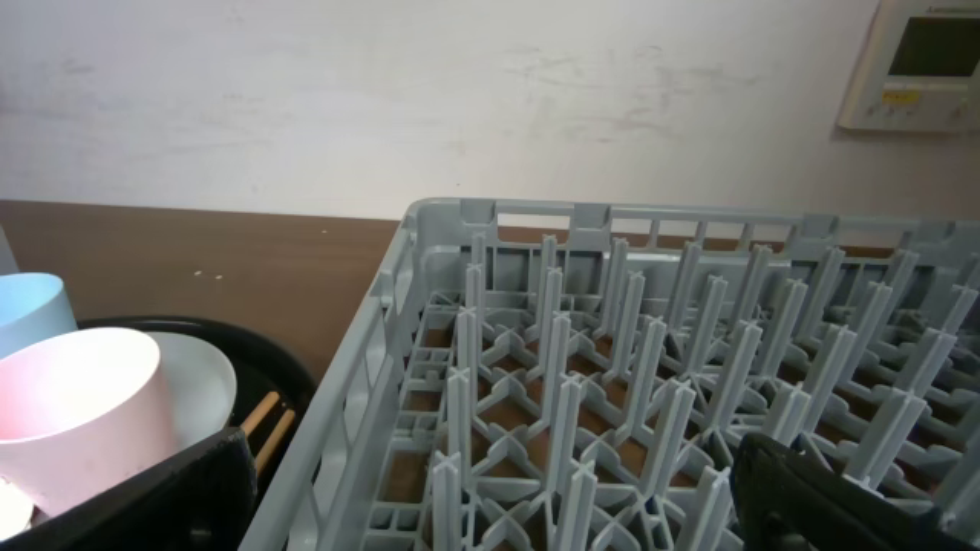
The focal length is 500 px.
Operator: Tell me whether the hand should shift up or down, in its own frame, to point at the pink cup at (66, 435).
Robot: down
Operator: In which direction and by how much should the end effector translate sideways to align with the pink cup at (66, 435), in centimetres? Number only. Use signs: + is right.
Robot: -18.9
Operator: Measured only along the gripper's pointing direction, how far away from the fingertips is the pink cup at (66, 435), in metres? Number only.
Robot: 0.098
